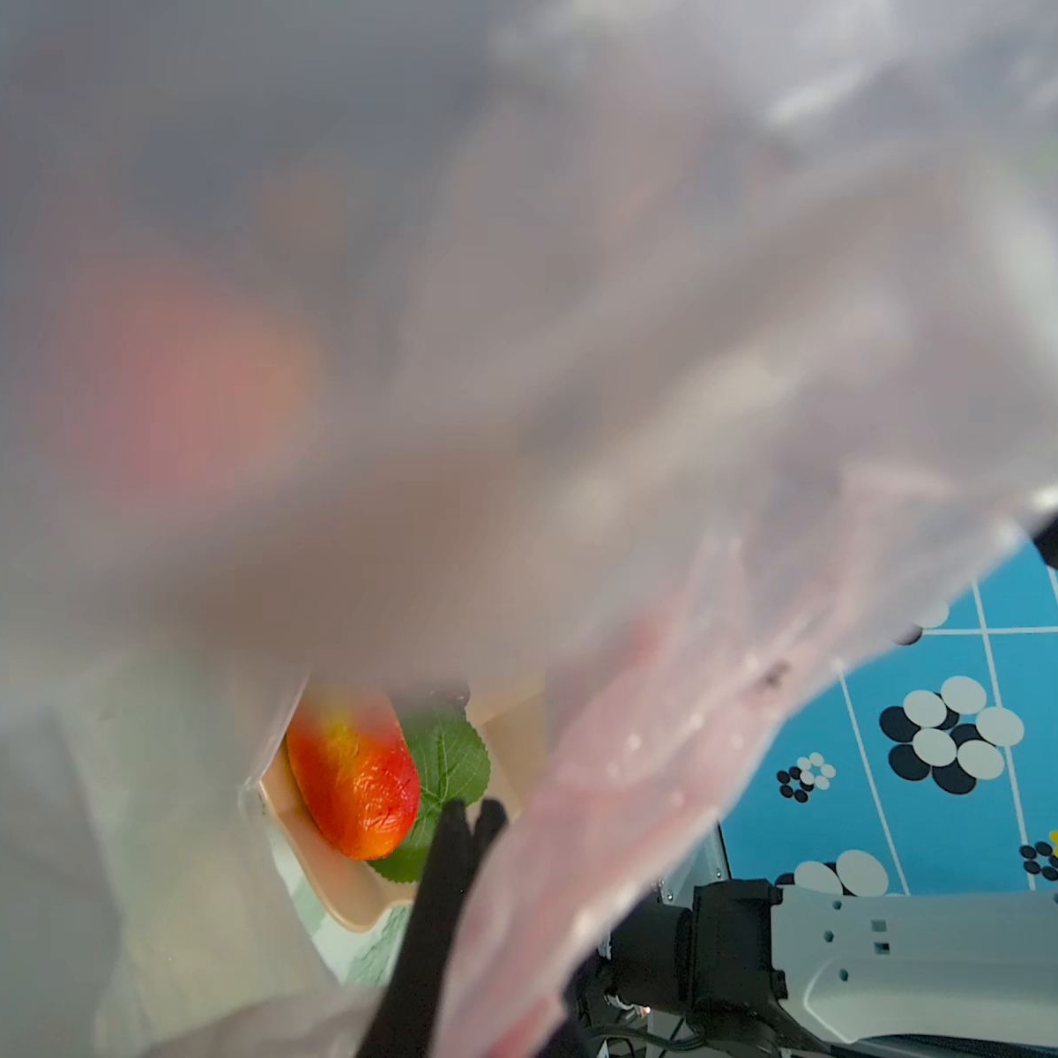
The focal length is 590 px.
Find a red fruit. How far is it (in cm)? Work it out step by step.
Position in the image: (353, 765)
Endpoints: (301, 791), (408, 750)
Apparent size = sqrt((408 - 301)^2 + (791 - 750)^2) = 115 px
True size ≈ 4.3 cm
Depth = focal length * true size / apparent size = 590 * 4.3 / 115 = 22.1 cm
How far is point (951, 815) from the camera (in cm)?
60.2
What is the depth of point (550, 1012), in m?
0.06
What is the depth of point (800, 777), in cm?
67.8
